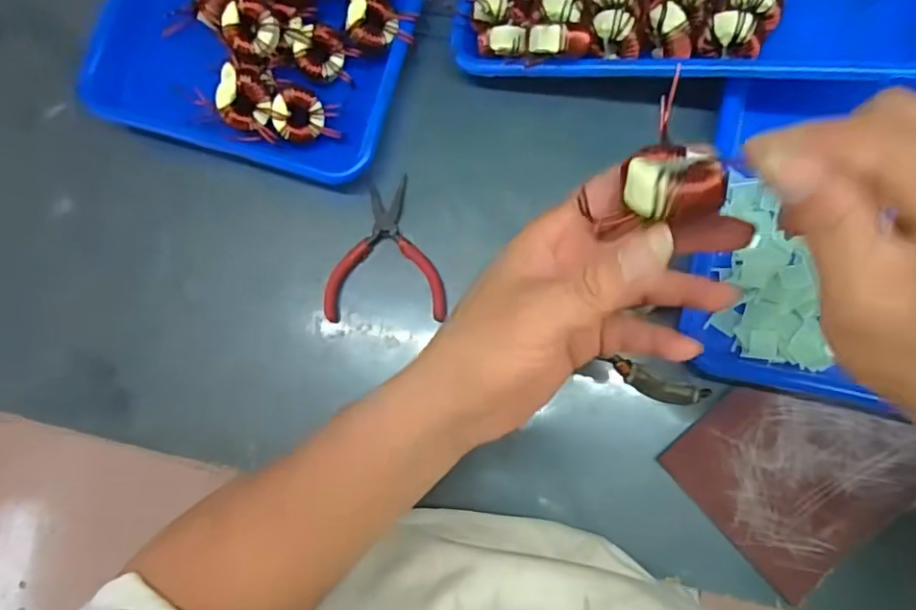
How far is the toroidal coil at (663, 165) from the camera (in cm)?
23.3
